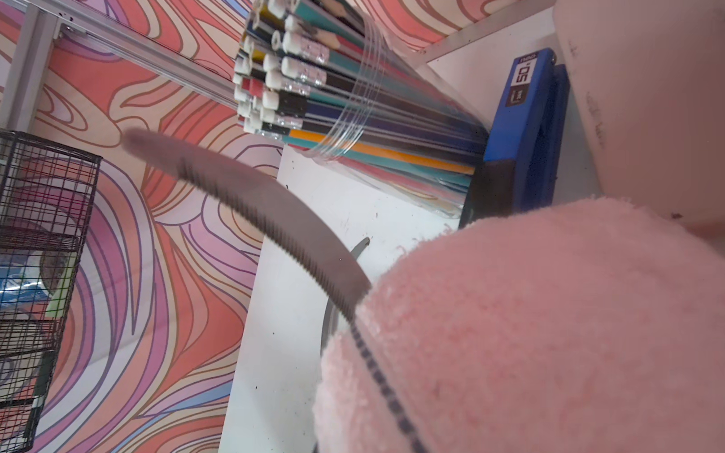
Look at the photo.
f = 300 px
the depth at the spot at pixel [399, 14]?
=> 34.0 centimeters.
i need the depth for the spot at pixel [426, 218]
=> 29.7 centimeters.
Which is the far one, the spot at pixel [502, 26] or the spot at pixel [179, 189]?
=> The spot at pixel [179, 189].
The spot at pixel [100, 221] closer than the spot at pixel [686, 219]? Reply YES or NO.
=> NO.
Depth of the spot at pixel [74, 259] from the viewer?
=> 39.8 centimeters.
